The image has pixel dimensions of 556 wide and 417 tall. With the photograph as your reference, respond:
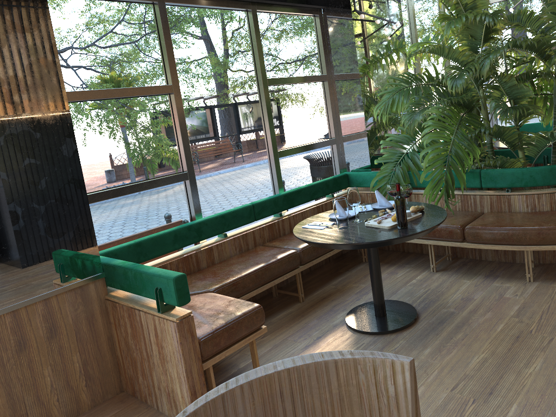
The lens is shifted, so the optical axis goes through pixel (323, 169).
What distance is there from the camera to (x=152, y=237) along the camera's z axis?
349 centimetres

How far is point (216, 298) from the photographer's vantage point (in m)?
3.11

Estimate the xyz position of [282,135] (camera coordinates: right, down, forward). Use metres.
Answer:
(-0.42, -0.34, 4.79)

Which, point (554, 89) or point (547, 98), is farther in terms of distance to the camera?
point (547, 98)

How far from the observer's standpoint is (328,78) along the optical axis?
5265mm

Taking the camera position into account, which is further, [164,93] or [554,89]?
[554,89]

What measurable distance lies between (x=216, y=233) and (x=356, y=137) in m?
1.99

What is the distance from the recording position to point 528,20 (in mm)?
4742

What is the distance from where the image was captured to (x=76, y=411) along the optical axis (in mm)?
2838

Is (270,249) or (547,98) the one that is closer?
(270,249)

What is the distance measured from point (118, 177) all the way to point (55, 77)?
93 cm

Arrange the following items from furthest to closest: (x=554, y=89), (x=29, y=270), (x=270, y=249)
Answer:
1. (x=554, y=89)
2. (x=270, y=249)
3. (x=29, y=270)

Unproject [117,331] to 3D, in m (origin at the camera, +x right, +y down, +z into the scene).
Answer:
(-1.26, 0.99, 2.94)

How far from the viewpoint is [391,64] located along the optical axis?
18.2 feet

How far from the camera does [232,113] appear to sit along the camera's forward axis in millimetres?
4320

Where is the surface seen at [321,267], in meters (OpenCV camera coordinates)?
(-0.02, 0.98, 4.84)

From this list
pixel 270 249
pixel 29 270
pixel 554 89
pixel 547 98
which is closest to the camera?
pixel 29 270

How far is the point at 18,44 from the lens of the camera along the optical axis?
2.64 meters

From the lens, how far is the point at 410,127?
467 centimetres

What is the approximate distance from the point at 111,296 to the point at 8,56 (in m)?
1.48

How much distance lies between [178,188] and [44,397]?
1678mm

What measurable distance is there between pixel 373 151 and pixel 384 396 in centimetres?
437

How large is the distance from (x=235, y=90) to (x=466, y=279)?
2599mm
